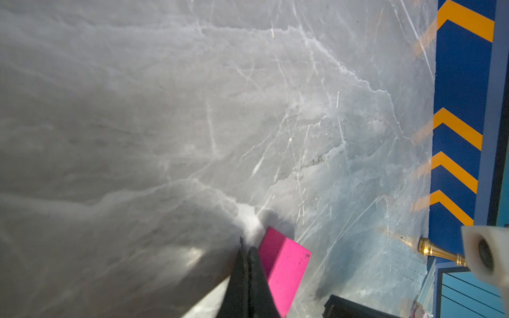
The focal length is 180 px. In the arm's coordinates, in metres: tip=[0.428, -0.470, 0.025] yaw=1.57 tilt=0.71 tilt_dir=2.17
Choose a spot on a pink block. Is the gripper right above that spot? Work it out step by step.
Pink block: at (284, 264)
Going straight down, the gripper lands at: (243, 252)
Gap right in the image: about 0.018 m
Gap up in the image: about -0.006 m
Image right, in the arm's axes = (cos(yaw), sin(yaw)) = (cos(1.57), sin(1.57)) = (0.001, 1.000)
Image up, in the arm's axes = (-sin(yaw), cos(yaw)) = (-1.000, 0.001)
Move = gap right * image right + gap up * image up = 0.018 * (0.001, 1.000) + (-0.006) * (-1.000, 0.001) = (0.006, 0.018) m
Goal = tip + move = (0.428, -0.470) + (0.006, 0.018) = (0.434, -0.452) m
Distance to move = sqrt(0.006^2 + 0.018^2) = 0.019 m
Lined up (within 0.02 m)? 0.019 < 0.02, so yes
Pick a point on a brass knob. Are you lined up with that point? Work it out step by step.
Brass knob: at (429, 249)
Going straight down, the gripper lands at: (243, 252)
Gap right in the image: about 0.384 m
Gap up in the image: about -0.127 m
Image right, in the arm's axes = (cos(yaw), sin(yaw)) = (cos(1.57), sin(1.57)) = (0.001, 1.000)
Image up, in the arm's axes = (-sin(yaw), cos(yaw)) = (-1.000, 0.001)
Move = gap right * image right + gap up * image up = 0.384 * (0.001, 1.000) + (-0.127) * (-1.000, 0.001) = (0.127, 0.384) m
Goal = tip + move = (0.428, -0.470) + (0.127, 0.384) = (0.555, -0.086) m
Distance to move = sqrt(0.127^2 + 0.384^2) = 0.404 m
Lined up (within 0.02 m)? 0.404 >= 0.02, so no
